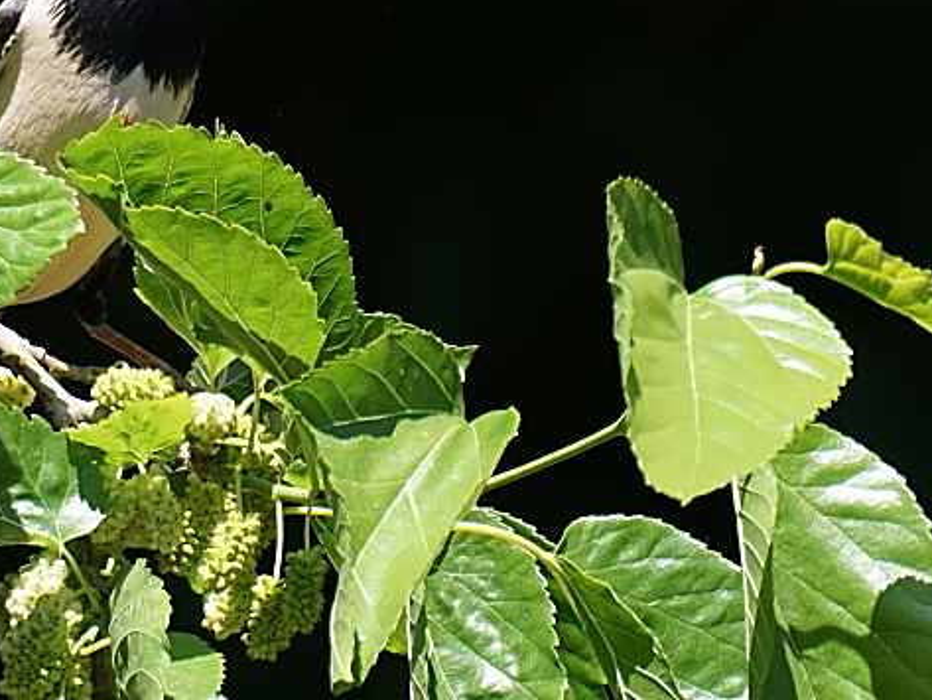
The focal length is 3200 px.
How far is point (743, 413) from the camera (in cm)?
62.6
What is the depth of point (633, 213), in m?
0.652
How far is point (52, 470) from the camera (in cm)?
74.7
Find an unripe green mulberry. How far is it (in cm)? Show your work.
Location: (286, 604)
Edges: (251, 657), (322, 549)
Size in pixels = √((322 − 251)² + (657 − 549)²) = 129 px
True size ≈ 3.0 cm
Distance from the camera = focal length × true size ÷ size in pixels = 3200 × 3.0 ÷ 129 = 74.4 cm
